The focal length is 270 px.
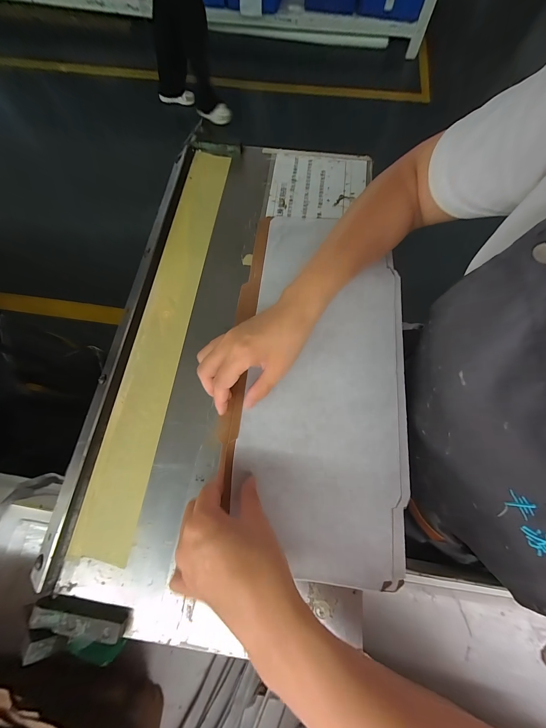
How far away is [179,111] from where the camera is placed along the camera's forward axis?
5.400 ft

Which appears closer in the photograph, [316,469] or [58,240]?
[316,469]

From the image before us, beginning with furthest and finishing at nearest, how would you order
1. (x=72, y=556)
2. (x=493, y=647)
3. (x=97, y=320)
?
(x=97, y=320) → (x=493, y=647) → (x=72, y=556)

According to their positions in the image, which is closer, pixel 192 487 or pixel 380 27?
pixel 192 487

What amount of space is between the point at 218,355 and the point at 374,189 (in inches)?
9.93

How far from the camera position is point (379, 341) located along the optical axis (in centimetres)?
33.0

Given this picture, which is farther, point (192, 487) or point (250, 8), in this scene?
point (250, 8)

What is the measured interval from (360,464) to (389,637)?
0.786 ft

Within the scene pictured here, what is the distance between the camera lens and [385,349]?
32.9cm

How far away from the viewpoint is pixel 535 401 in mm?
182

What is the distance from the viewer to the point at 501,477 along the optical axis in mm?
198

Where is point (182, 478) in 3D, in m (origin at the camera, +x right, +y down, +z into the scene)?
(-0.096, 0.122, 0.286)

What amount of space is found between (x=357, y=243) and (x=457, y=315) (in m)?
0.126

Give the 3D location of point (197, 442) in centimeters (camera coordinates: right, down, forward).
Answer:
(-8.4, 8.7, 29.8)

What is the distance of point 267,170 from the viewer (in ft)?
1.347

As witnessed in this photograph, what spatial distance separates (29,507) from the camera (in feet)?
1.243

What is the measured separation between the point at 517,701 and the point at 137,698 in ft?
1.428

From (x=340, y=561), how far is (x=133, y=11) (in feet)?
9.110

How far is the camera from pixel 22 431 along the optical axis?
0.876 m

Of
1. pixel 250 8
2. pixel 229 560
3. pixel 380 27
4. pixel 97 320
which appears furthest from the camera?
pixel 380 27

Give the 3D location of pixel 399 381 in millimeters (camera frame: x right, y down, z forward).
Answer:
(152, 20, 322)

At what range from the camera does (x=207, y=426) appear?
0.302m

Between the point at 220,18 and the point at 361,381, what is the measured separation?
256.3 cm
